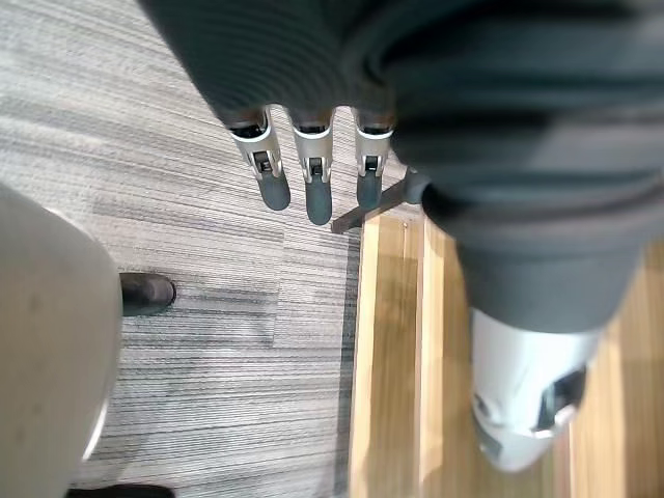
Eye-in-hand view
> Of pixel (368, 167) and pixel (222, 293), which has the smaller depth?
Pixel (368, 167).
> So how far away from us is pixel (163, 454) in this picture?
19.0 inches.
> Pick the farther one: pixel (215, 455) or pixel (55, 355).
Pixel (215, 455).
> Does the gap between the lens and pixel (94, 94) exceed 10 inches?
Yes.
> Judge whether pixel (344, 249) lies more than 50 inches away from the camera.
No.
